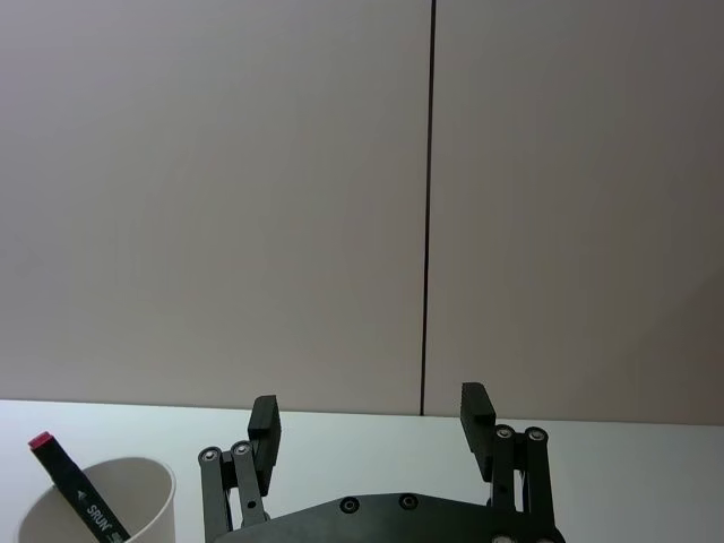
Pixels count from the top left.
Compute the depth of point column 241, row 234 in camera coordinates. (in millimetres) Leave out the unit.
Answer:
501
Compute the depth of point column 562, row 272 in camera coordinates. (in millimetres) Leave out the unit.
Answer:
478
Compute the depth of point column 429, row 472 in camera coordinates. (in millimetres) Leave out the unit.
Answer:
461
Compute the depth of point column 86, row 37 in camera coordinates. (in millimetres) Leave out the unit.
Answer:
453
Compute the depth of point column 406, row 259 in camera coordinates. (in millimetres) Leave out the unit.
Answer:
491
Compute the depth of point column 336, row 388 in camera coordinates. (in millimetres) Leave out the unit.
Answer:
549
